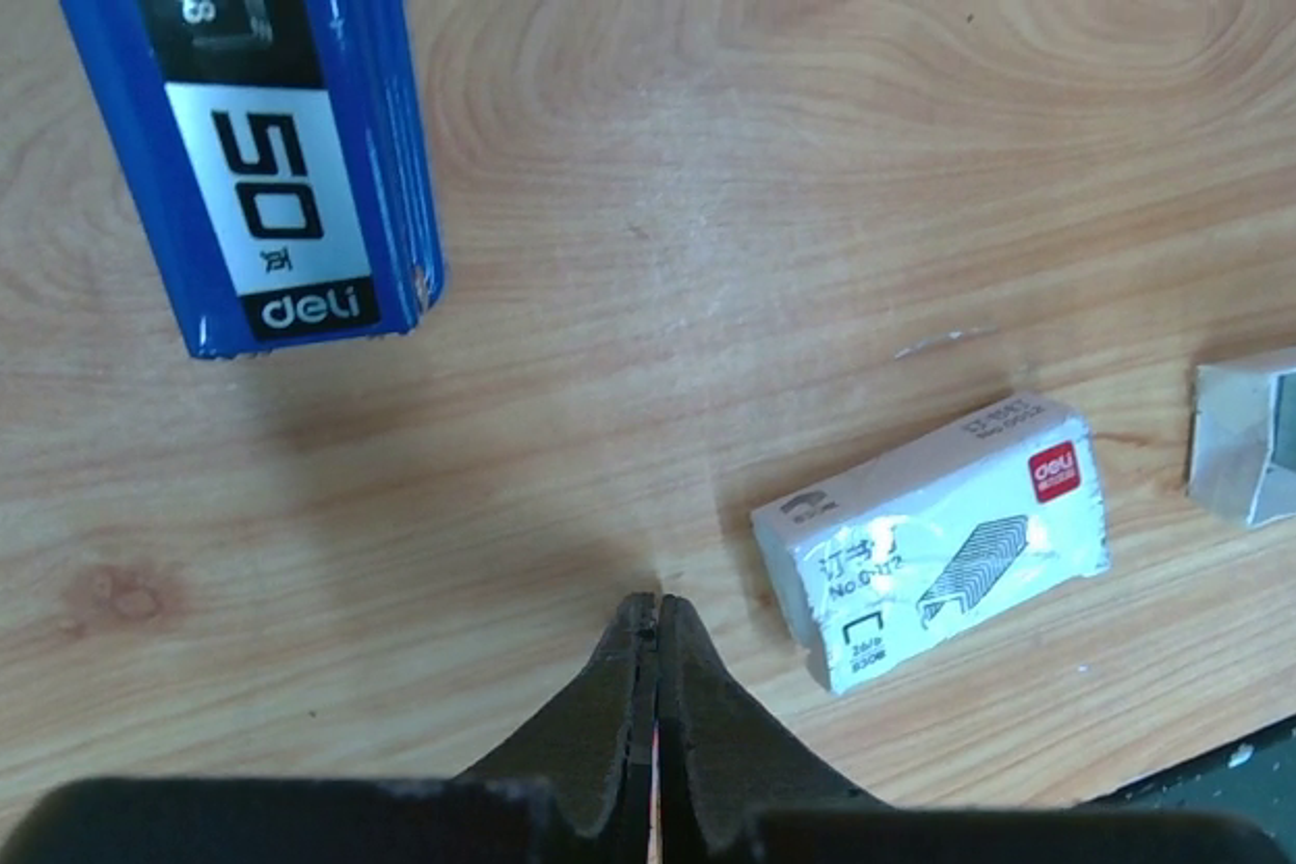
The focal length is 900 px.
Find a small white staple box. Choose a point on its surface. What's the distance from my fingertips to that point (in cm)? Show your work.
Where the fingertips would meet: at (655, 612), depth: about 14.9 cm
Small white staple box: at (943, 530), depth: about 14.3 cm
Ahead = object depth - fingertip depth = 14.3 - 14.9 = -0.6 cm
Right of the fingertips: about 4.6 cm
Down from the fingertips: about -1.4 cm
Distance = sqrt(ahead^2 + right^2 + down^2) = sqrt((-0.6)^2 + 4.6^2 + (-1.4)^2) = 4.8 cm
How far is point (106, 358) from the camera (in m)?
0.117
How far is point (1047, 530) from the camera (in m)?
0.148
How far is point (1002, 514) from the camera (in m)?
0.144
